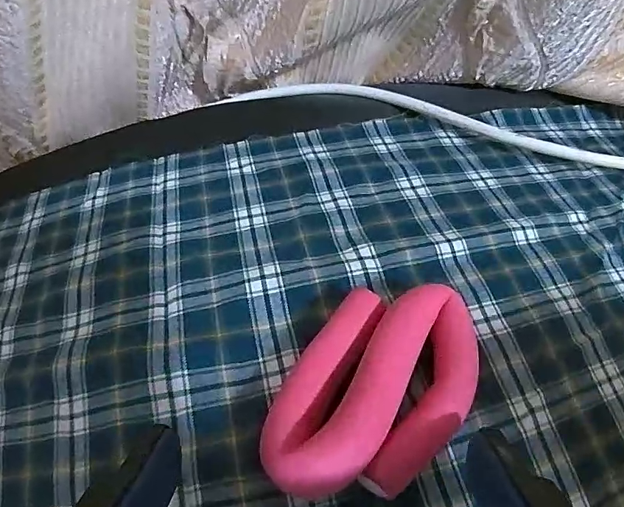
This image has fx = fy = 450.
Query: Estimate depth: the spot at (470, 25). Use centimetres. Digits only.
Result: 21.6
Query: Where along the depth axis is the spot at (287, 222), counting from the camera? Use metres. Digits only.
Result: 0.191
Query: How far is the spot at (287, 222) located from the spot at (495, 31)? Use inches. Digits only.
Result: 6.2
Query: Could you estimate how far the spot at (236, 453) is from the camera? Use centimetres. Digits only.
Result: 12.3
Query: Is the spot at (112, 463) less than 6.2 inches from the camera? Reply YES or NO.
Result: YES
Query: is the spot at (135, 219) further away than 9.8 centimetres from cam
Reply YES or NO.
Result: YES
